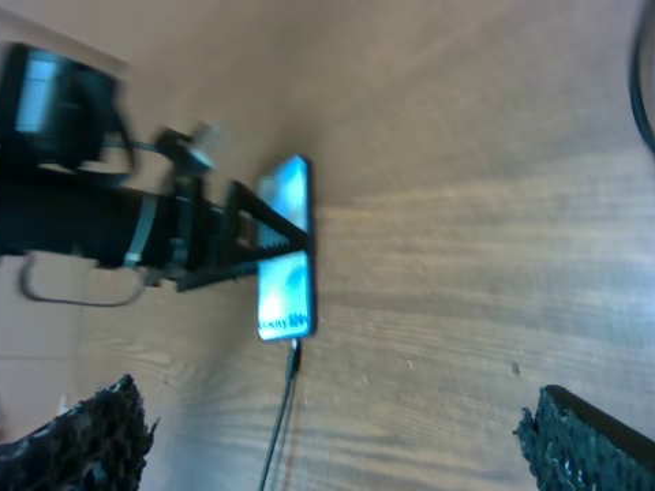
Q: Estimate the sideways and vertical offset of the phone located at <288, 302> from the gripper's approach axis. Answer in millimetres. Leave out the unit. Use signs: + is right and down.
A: (-51, 131)
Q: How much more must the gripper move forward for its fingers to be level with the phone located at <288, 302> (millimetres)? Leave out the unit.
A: 251
